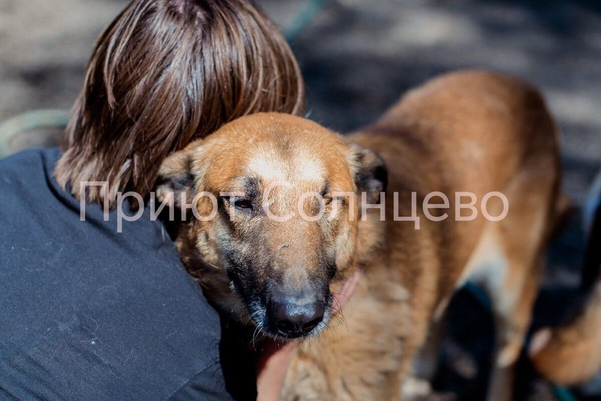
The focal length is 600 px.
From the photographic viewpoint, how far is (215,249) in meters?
2.17

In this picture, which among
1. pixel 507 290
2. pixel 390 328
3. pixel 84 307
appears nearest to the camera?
pixel 84 307

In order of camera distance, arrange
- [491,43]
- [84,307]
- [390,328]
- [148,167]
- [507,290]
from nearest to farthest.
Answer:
1. [84,307]
2. [148,167]
3. [390,328]
4. [507,290]
5. [491,43]

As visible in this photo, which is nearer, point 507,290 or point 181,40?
point 181,40

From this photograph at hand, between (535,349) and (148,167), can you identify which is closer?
(148,167)

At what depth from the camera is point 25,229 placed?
194 centimetres

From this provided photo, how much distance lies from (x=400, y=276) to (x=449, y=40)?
4.82 meters

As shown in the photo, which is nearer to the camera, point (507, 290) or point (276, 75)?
point (276, 75)

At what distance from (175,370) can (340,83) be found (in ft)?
15.4

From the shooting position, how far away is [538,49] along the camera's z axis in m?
6.69

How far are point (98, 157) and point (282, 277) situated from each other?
85 centimetres

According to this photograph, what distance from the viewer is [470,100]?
328cm

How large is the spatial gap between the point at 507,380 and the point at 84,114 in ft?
9.14

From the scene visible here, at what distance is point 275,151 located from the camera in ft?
6.81

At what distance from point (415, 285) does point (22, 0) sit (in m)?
6.55

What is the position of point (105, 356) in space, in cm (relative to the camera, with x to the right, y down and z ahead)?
(-59, 47, 180)

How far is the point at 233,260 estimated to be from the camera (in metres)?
2.10

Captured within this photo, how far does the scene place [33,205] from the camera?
2.02 metres

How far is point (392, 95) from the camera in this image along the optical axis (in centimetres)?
597

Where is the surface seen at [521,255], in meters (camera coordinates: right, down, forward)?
(1.28, 0.32, 3.47)

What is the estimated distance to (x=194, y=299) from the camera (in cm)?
199

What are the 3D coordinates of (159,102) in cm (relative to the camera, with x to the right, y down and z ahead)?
(-51, -35, 213)

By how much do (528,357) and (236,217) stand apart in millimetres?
2204
